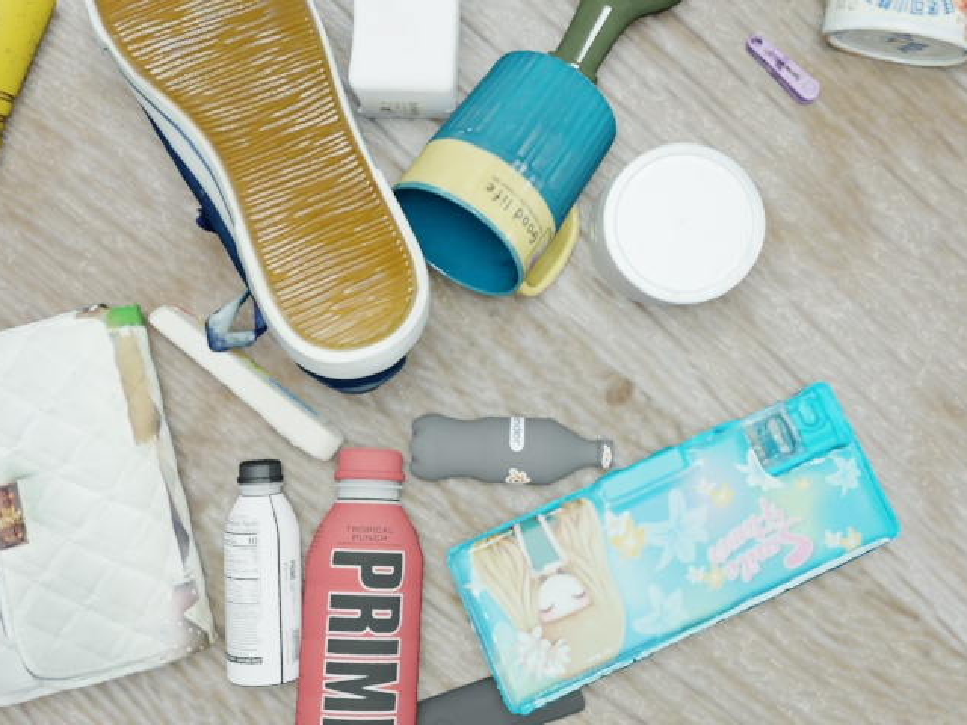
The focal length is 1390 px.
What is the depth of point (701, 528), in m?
0.719
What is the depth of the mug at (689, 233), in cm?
72.9
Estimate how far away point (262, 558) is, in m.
0.725
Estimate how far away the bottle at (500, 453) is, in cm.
75.3
